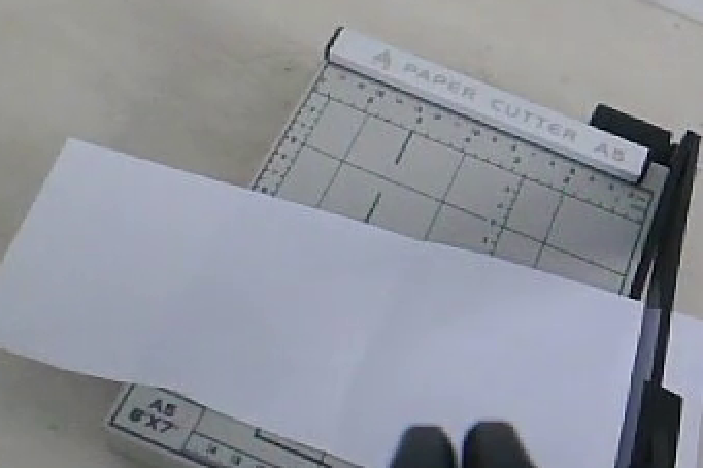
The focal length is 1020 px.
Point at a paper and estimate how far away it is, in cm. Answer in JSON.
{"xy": [332, 330], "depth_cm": 43.1}
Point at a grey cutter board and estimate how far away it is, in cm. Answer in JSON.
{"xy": [370, 153], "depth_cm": 48.0}
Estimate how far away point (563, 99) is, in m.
0.561
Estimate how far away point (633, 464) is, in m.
0.315
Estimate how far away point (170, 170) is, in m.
0.457
